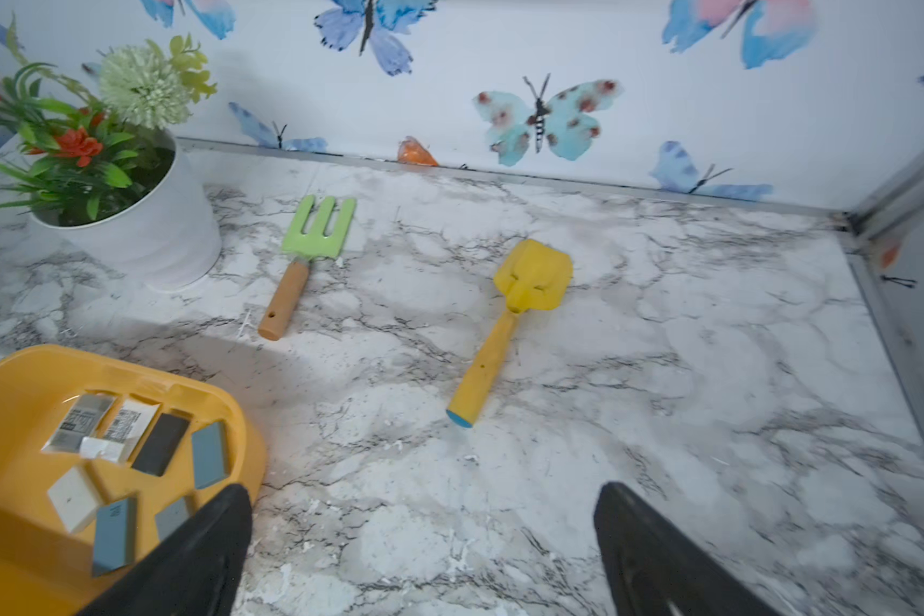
Q: How far in the gripper's pointing direction does the box seen at (62, 361) lie beyond the fingertips, in inches? Round it.
A: 8 in
Q: For alignment with the box seen at (62, 361), is a left correction of the hand required? Answer yes or no.
A: yes
